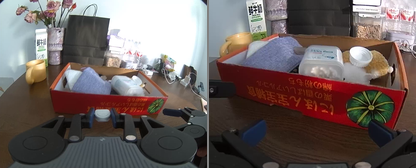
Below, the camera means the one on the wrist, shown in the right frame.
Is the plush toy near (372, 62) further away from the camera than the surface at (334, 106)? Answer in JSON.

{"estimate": true}

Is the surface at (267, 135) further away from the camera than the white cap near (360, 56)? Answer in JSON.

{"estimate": false}

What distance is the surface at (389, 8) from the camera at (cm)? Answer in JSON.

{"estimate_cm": 50.8}

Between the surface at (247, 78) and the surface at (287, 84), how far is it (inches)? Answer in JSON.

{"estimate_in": 3.2}

